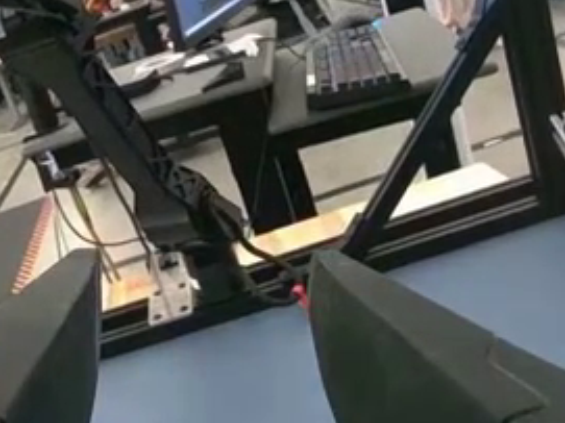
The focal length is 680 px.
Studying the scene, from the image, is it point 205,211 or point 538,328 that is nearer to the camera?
point 538,328

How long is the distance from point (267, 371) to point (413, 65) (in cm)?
64.9

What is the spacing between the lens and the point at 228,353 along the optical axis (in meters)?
0.674

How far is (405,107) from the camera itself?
3.457 feet

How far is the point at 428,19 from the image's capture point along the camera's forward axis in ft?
4.587

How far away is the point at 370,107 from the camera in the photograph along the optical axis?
1.057 m

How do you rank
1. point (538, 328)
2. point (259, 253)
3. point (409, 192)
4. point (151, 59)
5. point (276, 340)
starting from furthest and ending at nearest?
point (151, 59) > point (409, 192) > point (259, 253) > point (276, 340) > point (538, 328)

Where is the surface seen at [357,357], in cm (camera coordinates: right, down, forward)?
(0.9, 1.8, 9.1)

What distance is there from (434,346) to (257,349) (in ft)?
1.986

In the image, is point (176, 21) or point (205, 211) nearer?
point (205, 211)

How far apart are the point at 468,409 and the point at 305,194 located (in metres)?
1.132

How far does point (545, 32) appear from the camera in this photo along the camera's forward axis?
0.686 meters

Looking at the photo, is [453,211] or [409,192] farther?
[409,192]

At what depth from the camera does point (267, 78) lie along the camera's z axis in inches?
42.92

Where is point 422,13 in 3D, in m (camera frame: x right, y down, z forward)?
(0.283, -0.414, 1.458)

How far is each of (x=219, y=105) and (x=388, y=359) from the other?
3.358 feet

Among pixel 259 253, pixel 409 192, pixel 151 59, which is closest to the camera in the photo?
pixel 259 253

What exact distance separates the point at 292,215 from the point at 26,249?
2268mm

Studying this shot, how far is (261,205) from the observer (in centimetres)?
117.0

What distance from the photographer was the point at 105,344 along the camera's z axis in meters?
0.713

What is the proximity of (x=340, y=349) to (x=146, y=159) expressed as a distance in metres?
0.535

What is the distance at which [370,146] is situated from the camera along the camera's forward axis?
9.475 ft

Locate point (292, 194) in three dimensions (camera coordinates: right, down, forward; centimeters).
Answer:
(1.3, -3.0, 118.7)
